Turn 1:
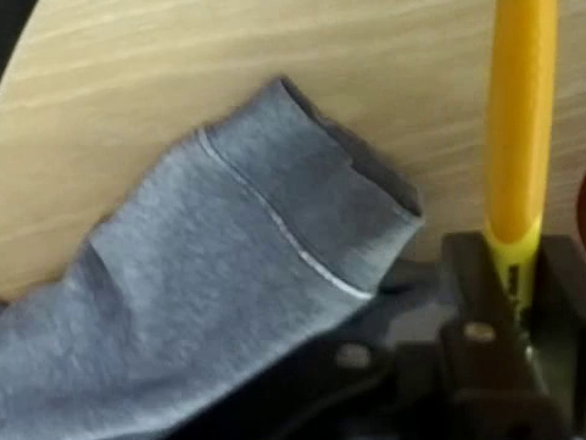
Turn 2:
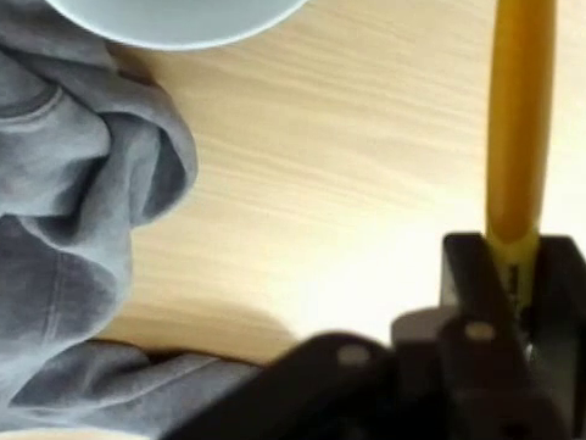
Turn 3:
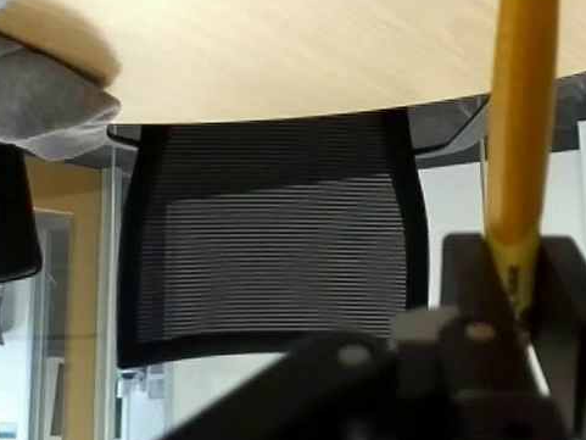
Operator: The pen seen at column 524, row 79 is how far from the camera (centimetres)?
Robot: From the viewpoint of this photo, the pen seen at column 524, row 79 is 14.5 cm away.
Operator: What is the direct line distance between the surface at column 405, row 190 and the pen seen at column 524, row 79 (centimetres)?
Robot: From the surface at column 405, row 190 to the pen seen at column 524, row 79 it is 123.2 cm.
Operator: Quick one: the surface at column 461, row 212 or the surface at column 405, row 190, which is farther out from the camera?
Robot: Of the pair the surface at column 405, row 190 and the surface at column 461, row 212, the one farther out is the surface at column 461, row 212.
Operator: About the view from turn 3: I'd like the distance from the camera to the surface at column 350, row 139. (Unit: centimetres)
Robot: The surface at column 350, row 139 is at a depth of 137.4 cm.
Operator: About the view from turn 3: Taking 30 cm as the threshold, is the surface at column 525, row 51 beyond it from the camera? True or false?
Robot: false
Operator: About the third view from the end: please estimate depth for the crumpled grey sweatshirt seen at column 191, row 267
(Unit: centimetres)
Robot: Looking through the camera, the crumpled grey sweatshirt seen at column 191, row 267 is about 38.1 cm away.
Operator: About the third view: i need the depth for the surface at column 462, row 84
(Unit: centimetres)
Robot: The camera is separated from the surface at column 462, row 84 by 69.0 cm.
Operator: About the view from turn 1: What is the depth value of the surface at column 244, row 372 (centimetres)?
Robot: The surface at column 244, row 372 is at a depth of 37.8 cm.
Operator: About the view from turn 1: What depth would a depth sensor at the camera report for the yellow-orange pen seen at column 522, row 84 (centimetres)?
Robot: The camera is separated from the yellow-orange pen seen at column 522, row 84 by 15.0 cm.
